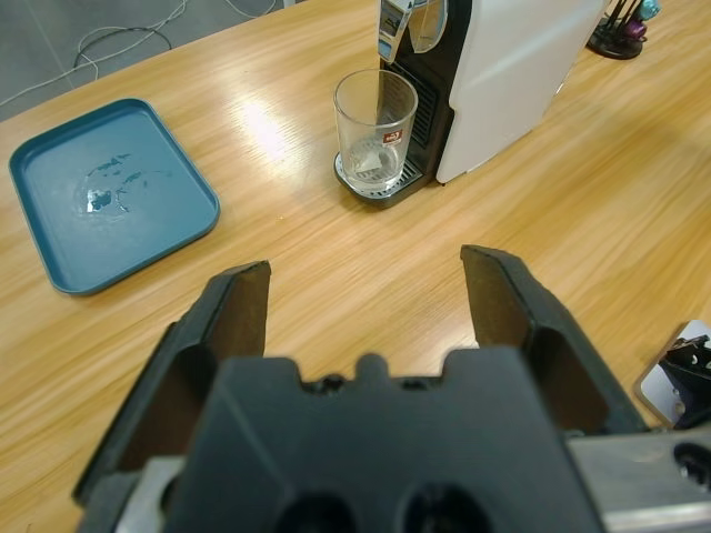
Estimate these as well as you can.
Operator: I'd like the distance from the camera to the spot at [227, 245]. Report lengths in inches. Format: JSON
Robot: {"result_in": 13.4}
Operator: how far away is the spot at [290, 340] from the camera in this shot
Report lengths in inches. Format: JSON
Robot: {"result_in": 11.9}
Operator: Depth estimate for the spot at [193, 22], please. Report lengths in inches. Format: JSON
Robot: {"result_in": 67.9}
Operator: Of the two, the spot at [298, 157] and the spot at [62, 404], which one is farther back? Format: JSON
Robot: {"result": "spot at [298, 157]"}
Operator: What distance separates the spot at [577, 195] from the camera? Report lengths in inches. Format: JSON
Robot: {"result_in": 15.2}
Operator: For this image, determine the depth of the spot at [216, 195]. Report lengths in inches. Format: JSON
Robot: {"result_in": 13.9}
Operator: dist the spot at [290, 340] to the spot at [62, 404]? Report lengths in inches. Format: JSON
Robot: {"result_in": 7.7}
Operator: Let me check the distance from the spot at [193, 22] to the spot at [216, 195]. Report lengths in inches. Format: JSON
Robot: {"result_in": 80.2}
